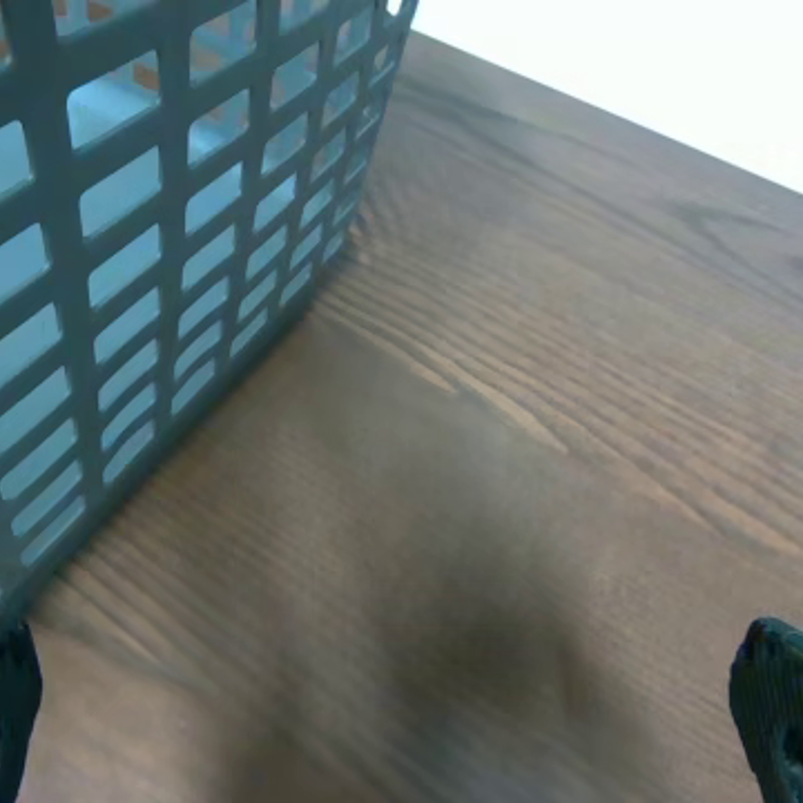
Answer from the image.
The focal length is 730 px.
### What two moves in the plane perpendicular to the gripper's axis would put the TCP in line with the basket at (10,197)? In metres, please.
You'd move 0.067 metres to the left and 0.048 metres up.

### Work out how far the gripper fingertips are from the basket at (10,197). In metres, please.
I estimate 0.104 metres.

